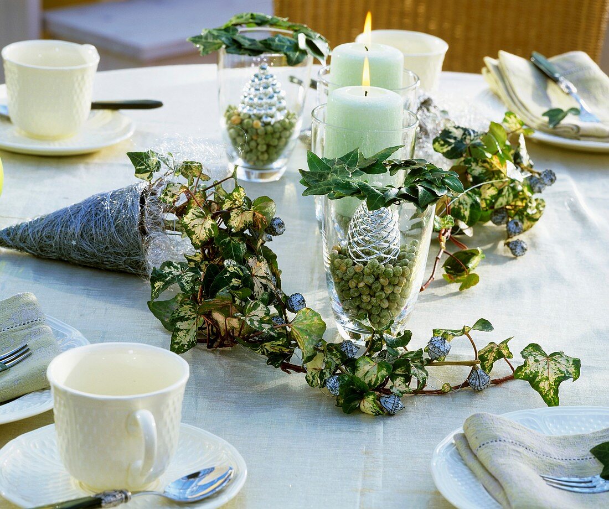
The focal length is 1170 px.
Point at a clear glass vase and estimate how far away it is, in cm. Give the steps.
Position in the image: (261, 108)
Edge pixels: (259, 181), (263, 27)
Apparent size = sqrt((263 - 259)^2 + (181 - 27)^2) = 154 px
True size: about 15.0 cm
Distance from the camera = focal length * true size / apparent size = 1170 * 15.0 / 154 = 114.0 cm
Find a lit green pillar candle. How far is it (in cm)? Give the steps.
Position in the image: (362, 129)
Edge pixels: (351, 216), (367, 86)
Apparent size = sqrt((367 - 351)^2 + (216 - 86)^2) = 131 px
True size: about 10.6 cm
Distance from the camera = focal length * true size / apparent size = 1170 * 10.6 / 131 = 94.7 cm
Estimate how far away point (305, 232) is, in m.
1.071
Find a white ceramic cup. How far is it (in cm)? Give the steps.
Position in the image: (117, 412)
Edge pixels: (111, 489), (123, 343)
Apparent size = sqrt((123 - 111)^2 + (489 - 343)^2) = 146 px
True size: about 8.7 cm
Distance from the camera = focal length * true size / apparent size = 1170 * 8.7 / 146 = 69.7 cm
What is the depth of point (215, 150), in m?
1.014
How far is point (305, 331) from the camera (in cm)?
82.6
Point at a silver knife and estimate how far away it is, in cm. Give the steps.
Position in the image: (563, 85)
Edge pixels: (533, 52), (595, 121)
Apparent size = sqrt((595 - 533)^2 + (121 - 52)^2) = 93 px
True size: about 10.9 cm
Distance from the camera = focal length * true size / apparent size = 1170 * 10.9 / 93 = 137.1 cm
